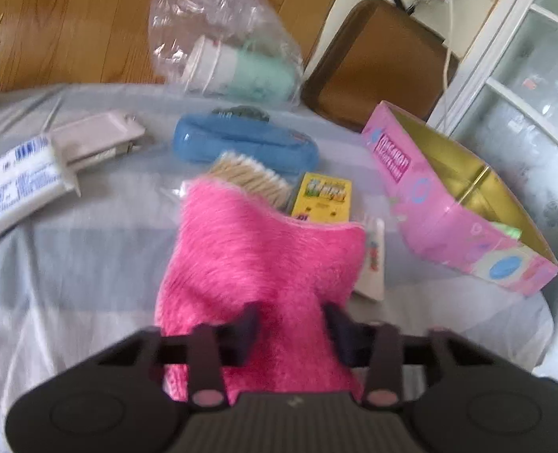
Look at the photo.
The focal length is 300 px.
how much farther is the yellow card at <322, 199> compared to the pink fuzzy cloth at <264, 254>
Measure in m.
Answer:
0.098
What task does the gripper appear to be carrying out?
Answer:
Handling a piece of cloth
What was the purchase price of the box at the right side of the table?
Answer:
The photo cannot show that.
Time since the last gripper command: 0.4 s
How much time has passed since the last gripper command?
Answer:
0.4 s
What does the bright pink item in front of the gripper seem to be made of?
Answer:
It seems to be made of a soft fabric.
